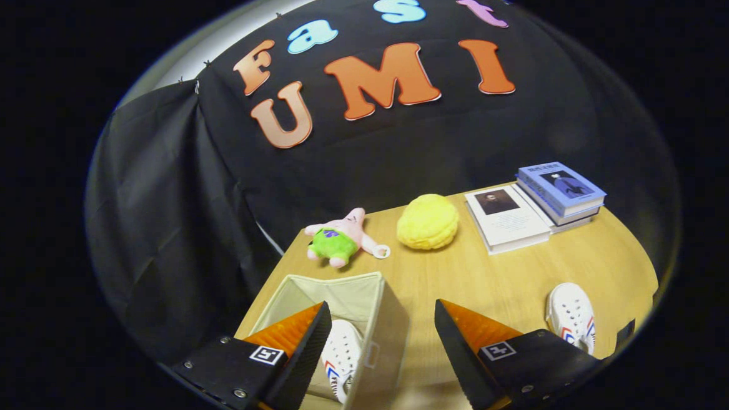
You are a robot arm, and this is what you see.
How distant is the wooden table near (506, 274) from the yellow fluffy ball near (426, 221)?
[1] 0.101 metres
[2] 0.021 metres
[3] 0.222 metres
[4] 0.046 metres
3
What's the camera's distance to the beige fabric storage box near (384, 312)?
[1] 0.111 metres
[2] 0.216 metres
2
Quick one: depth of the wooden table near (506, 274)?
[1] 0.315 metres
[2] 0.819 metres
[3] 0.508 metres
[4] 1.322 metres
1
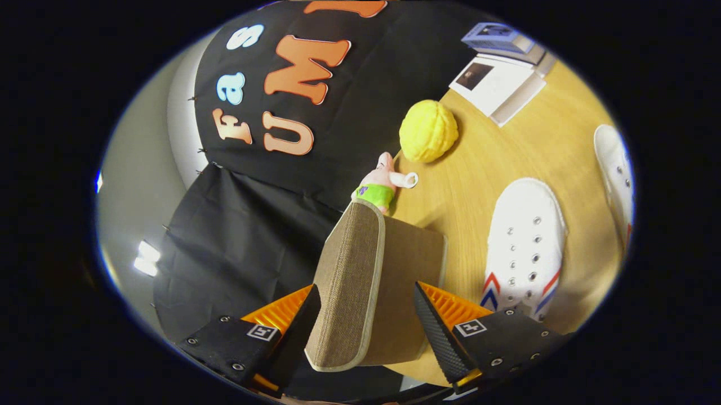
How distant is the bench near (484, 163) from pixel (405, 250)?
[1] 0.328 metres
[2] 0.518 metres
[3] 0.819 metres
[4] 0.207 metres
4
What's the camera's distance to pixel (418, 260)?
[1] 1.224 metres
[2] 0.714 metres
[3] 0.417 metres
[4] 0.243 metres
4
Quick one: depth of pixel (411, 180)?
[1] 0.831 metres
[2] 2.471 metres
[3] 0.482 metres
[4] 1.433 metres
3
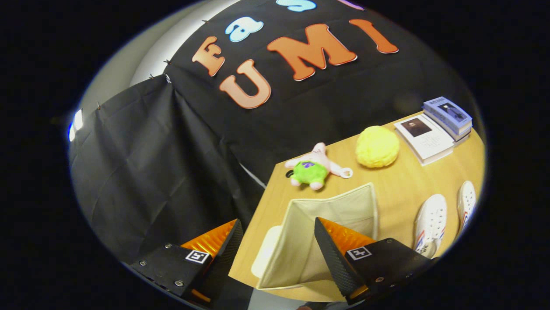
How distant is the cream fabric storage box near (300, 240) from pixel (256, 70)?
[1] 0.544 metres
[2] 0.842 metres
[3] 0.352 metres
2
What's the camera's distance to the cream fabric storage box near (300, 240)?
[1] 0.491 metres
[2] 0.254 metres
2
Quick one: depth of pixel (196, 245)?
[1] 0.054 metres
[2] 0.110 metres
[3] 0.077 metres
3
